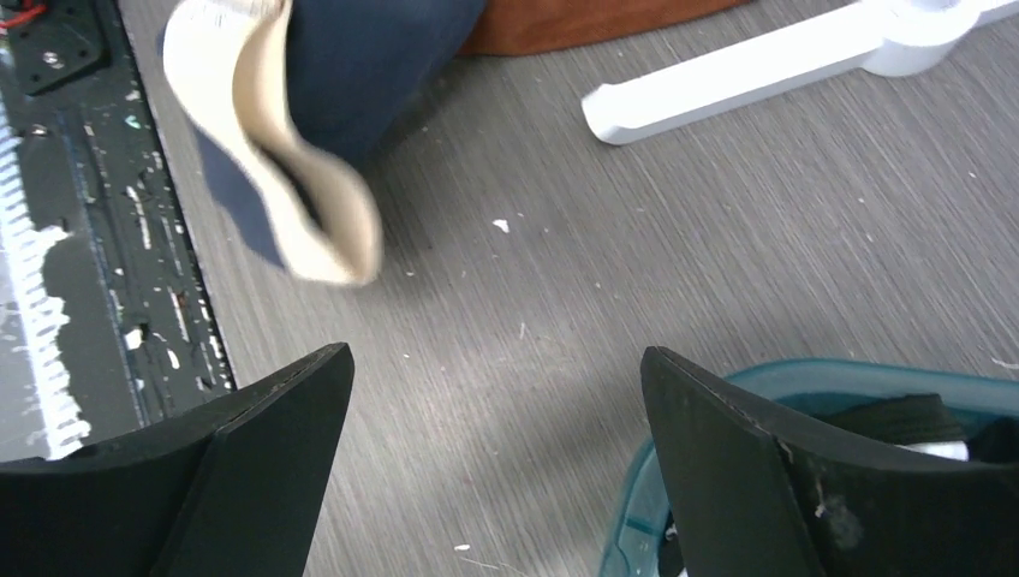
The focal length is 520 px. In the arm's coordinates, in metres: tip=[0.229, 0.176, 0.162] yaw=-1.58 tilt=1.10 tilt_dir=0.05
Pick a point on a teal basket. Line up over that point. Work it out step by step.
Teal basket: at (815, 385)
Where the gripper would land: (527, 385)
Gap right in the image: about 0.116 m
Gap up in the image: about -0.006 m
Image right, in the arm's axes = (cos(yaw), sin(yaw)) = (cos(-1.58), sin(-1.58)) = (-0.009, -1.000)
Image up, in the arm's axes = (-sin(yaw), cos(yaw)) = (1.000, -0.009)
Move = gap right * image right + gap up * image up = 0.116 * (-0.009, -1.000) + (-0.006) * (1.000, -0.009) = (-0.007, -0.116) m
Target = tip + move = (0.229, 0.176) + (-0.007, -0.116) = (0.222, 0.060) m
Distance to move = sqrt((-0.007)^2 + (-0.116)^2) = 0.116 m
Lined up before the move (within 0.02 m)? 0.116 >= 0.02, so no
